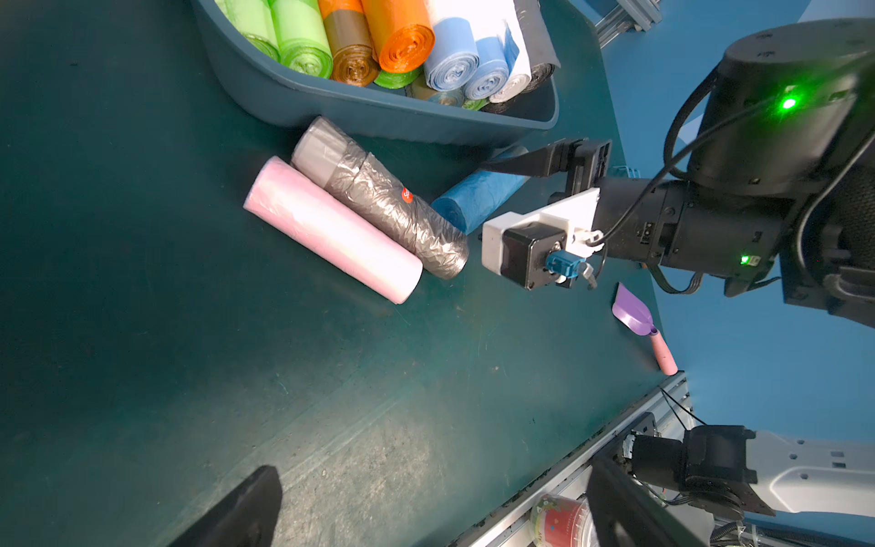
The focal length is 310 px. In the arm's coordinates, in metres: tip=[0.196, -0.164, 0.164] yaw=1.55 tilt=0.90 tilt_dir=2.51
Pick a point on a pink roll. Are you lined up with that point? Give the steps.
Pink roll: at (331, 228)
Spot straight below the gripper: (304, 415)
Offset right in the picture ≈ -0.002 m
Offset up in the picture ≈ 0.117 m
Picture right, in the arm's axes = (cos(yaw), sin(yaw)) = (cos(1.55), sin(1.55)) = (0.021, 1.000)
Picture up, in the arm's axes = (-sin(yaw), cos(yaw)) = (-1.000, 0.021)
Move = offset right · picture right + offset up · picture up = -0.002 · (0.021, 1.000) + 0.117 · (-1.000, 0.021) = (-0.117, 0.000) m
New position = tip + move = (0.196, -0.164) + (-0.117, 0.000) = (0.079, -0.164) m
Length of the move = √((-0.117)² + 0.000²) = 0.117 m
Lined up (within 0.02 m)? 0.117 ≥ 0.02, so no
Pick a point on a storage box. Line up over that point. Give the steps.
Storage box: at (379, 119)
Spot straight below the gripper: (304, 415)
Offset right in the picture ≈ 0.026 m
Offset up in the picture ≈ 0.206 m
Picture right, in the arm's axes = (cos(yaw), sin(yaw)) = (cos(1.55), sin(1.55)) = (0.021, 1.000)
Picture up, in the arm's axes = (-sin(yaw), cos(yaw)) = (-1.000, 0.021)
Move = offset right · picture right + offset up · picture up = 0.026 · (0.021, 1.000) + 0.206 · (-1.000, 0.021) = (-0.205, 0.030) m
New position = tip + move = (0.196, -0.164) + (-0.205, 0.030) = (-0.009, -0.134) m
Length of the move = √((-0.205)² + 0.030²) = 0.207 m
Lined up already (within 0.02 m)? 0.207 ≥ 0.02, so no
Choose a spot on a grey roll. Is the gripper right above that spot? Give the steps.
Grey roll: at (392, 208)
Spot straight below the gripper: (304, 415)
Offset right in the picture ≈ 0.041 m
Offset up in the picture ≈ 0.141 m
Picture right, in the arm's axes = (cos(yaw), sin(yaw)) = (cos(1.55), sin(1.55)) = (0.021, 1.000)
Picture up, in the arm's axes = (-sin(yaw), cos(yaw)) = (-1.000, 0.021)
Move = offset right · picture right + offset up · picture up = 0.041 · (0.021, 1.000) + 0.141 · (-1.000, 0.021) = (-0.140, 0.044) m
New position = tip + move = (0.196, -0.164) + (-0.140, 0.044) = (0.056, -0.120) m
Length of the move = √((-0.140)² + 0.044²) = 0.147 m
Lined up (within 0.02 m)? 0.147 ≥ 0.02, so no
